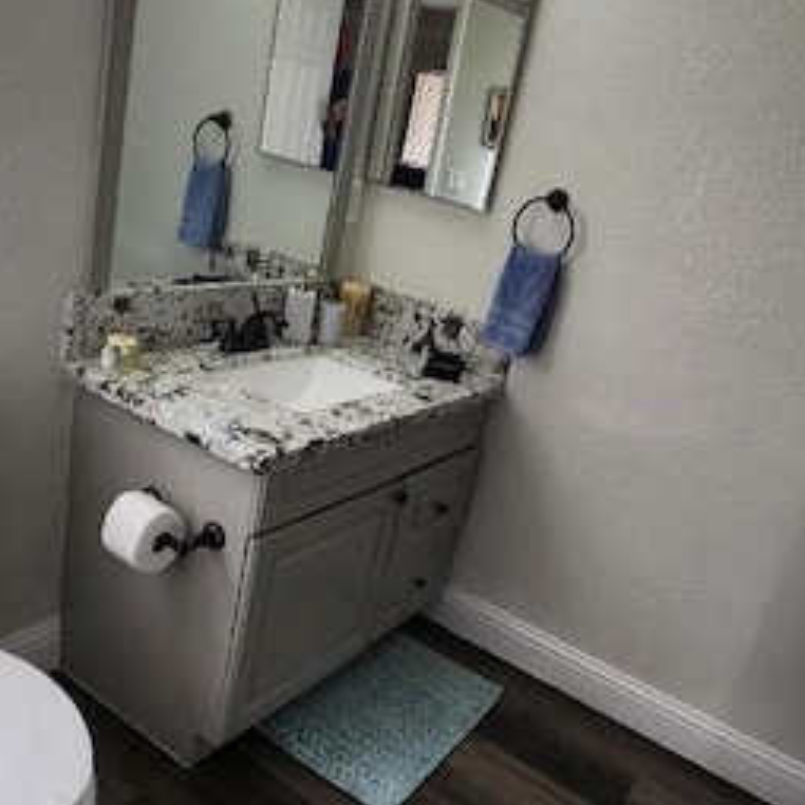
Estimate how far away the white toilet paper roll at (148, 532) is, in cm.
159.7
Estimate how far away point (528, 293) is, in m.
2.17
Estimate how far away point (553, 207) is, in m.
2.11
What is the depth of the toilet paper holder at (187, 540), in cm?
164.1
